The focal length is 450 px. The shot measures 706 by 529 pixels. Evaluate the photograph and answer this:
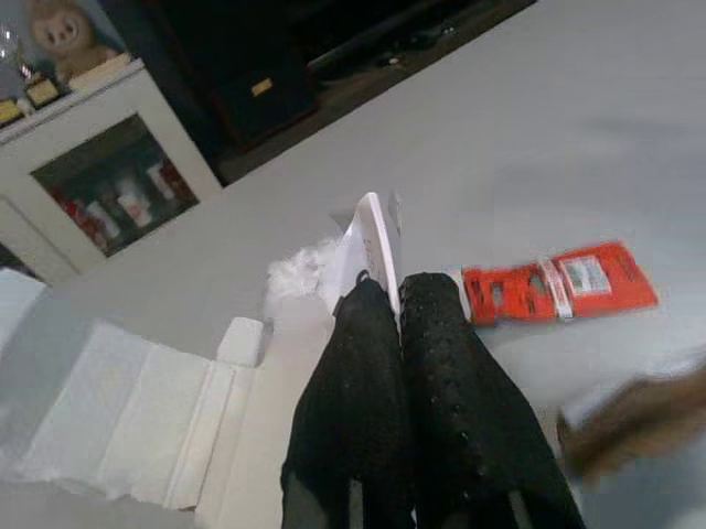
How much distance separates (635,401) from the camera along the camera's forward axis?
0.534 feet

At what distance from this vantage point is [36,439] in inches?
5.58

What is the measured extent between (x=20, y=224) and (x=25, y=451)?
0.982 meters

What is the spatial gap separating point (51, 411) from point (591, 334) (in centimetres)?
22.2

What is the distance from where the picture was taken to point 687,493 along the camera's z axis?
0.496 feet

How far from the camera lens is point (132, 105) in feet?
3.046

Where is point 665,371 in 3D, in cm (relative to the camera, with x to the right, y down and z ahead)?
(11.9, 4.0, 17.5)

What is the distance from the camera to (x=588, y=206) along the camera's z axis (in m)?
0.285

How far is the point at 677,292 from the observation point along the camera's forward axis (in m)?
0.213

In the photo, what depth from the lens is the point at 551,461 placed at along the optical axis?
6.0 cm

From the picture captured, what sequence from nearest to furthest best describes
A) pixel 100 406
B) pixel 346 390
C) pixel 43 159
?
pixel 346 390, pixel 100 406, pixel 43 159

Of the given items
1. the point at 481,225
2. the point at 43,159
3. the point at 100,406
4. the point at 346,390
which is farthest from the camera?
the point at 43,159

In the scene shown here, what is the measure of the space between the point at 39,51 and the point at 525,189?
1221mm

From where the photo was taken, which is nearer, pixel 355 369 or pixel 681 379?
pixel 355 369

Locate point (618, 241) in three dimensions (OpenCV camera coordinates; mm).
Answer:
(145, -15, 252)

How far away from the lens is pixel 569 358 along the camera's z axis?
0.682ft

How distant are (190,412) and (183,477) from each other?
0.023 meters

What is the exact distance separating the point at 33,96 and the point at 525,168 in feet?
3.871

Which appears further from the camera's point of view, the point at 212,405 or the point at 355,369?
the point at 212,405

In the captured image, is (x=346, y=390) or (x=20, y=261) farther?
(x=20, y=261)

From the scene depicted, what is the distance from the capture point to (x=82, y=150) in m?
0.952

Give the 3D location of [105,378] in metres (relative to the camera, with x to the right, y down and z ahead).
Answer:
(-0.091, 0.039, 0.161)

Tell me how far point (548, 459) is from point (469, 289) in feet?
0.674
